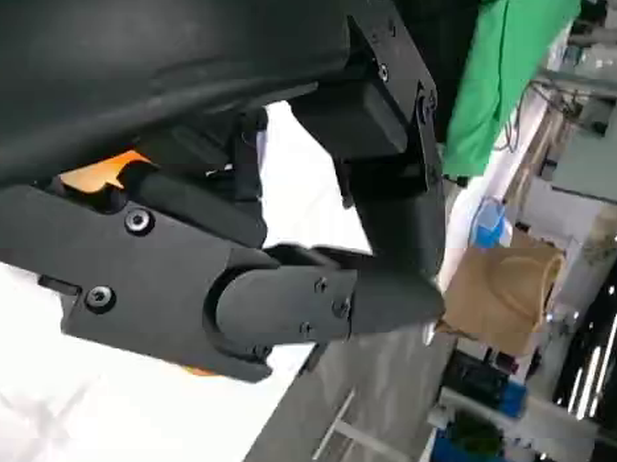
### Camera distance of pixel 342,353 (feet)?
10.4 ft

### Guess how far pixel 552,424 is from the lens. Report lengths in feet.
18.5 ft

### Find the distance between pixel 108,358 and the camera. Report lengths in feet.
1.3 ft

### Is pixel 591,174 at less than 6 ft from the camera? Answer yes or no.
yes

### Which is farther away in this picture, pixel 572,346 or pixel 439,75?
pixel 572,346

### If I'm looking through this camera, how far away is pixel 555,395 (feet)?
19.5 ft

